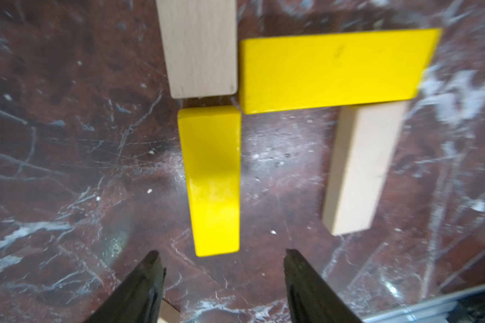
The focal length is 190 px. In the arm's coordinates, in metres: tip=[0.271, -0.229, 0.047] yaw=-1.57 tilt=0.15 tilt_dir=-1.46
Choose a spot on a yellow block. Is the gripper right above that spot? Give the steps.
Yellow block: pixel (333, 70)
Where the gripper would land: (217, 221)
Error right in the picture ≈ 0.055 m
Error up in the picture ≈ 0.081 m
Picture right, in the arm's axes = (cos(yaw), sin(yaw)) = (cos(-1.57), sin(-1.57)) = (0.001, -1.000)
Picture up, in the arm's axes = (-sin(yaw), cos(yaw)) = (1.000, 0.001)
Move = error right * picture right + error up * picture up = 0.055 * (0.001, -1.000) + 0.081 * (1.000, 0.001) = (0.081, -0.055) m
Goal = tip + move = (0.271, -0.229) + (0.081, -0.055) = (0.352, -0.284) m
Length of the move = sqrt(0.081^2 + (-0.055)^2) = 0.098 m
Lined up (within 0.02 m)? 0.098 >= 0.02, so no
